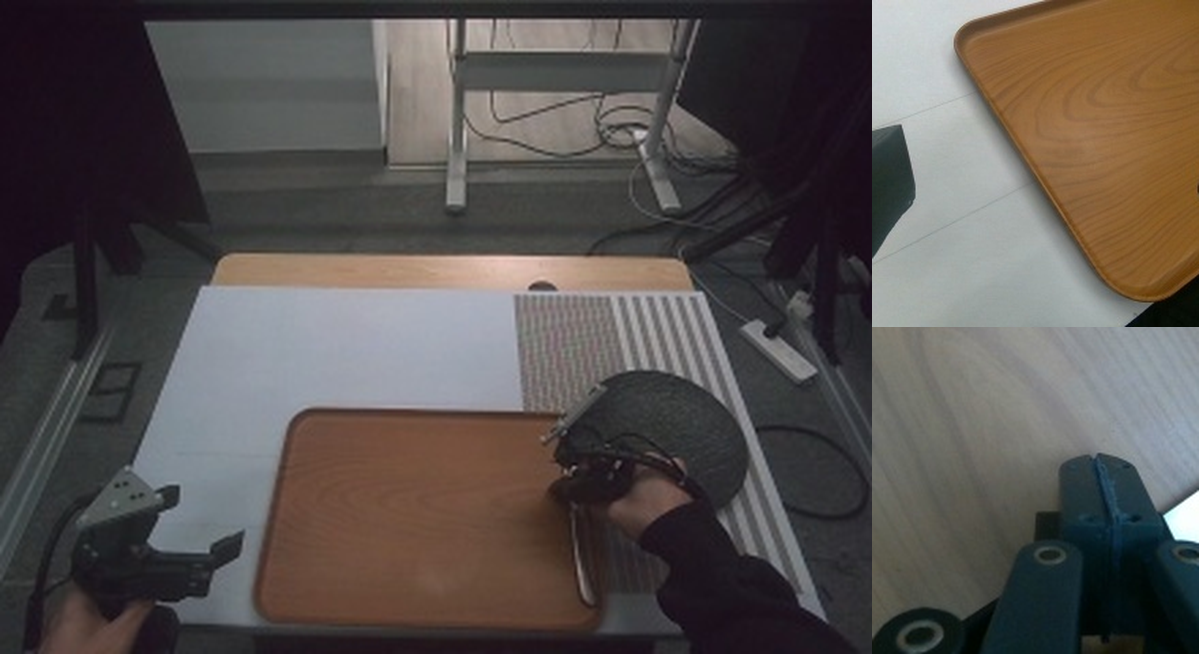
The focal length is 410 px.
**Give me the range from the camera to point x=948, y=548. Report lengths in centimetres. A rough figure will do. Answer in JSON.**
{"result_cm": 12}

**So how far is point x=948, y=548 from point x=1162, y=455? Report lengths in centimetres. A rough figure will do. Answer in JSON.**
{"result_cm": 6}

**depth from camera for point x=989, y=389
Report lengths in centimetres. A rough figure will do. Answer in JSON.**
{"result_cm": 11}

**Is point x=1008, y=562 more distant from the camera than 5cm? Answer in JSON.**
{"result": true}

**How far from point x=1049, y=442 is point x=1008, y=562? Report lengths in centimetres. A rough figure will do. Answer in JSON.**
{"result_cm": 4}

**From where this photo was taken, how far away is point x=895, y=506? Report lengths in centimetres. A rough figure will do. Answer in JSON.**
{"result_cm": 12}

**Please verify whether the lens is less than 30cm from point x=891, y=444. Answer in JSON.**
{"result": true}

**What's the distance from my viewpoint to point x=1049, y=442? Report lengths in centimetres. A rough figure will do. Answer in JSON.**
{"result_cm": 11}

